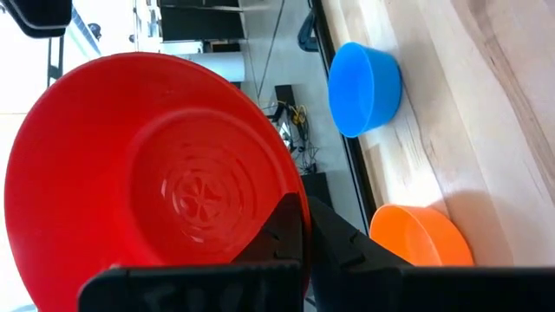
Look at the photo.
Prompt: Compared with the spot at (392, 40), is the spot at (307, 188) closer to the camera? Return a boolean.
Response: false

Prompt: Estimate, in the real 3D scene, the distance from the spot at (474, 64) to the spot at (189, 168). A rough figure will do.
Response: 0.25 metres

Prompt: how far the spot at (175, 14) from the spot at (392, 40)
A rough figure will do.
Response: 5.48 metres

Prompt: Depth to the spot at (451, 98), please. A rough figure will do.
Response: 0.26 metres

Prompt: i need the depth for the spot at (474, 64)
A rough figure will do.
Response: 0.24 metres

Prompt: Are the camera and the spot at (175, 14) separated by more than 2.7 metres? Return a boolean.
Response: true

